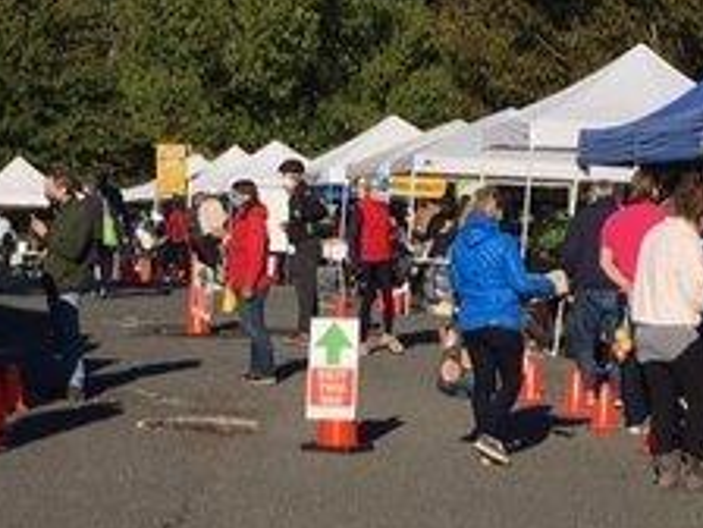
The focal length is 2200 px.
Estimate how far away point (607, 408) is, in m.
16.34
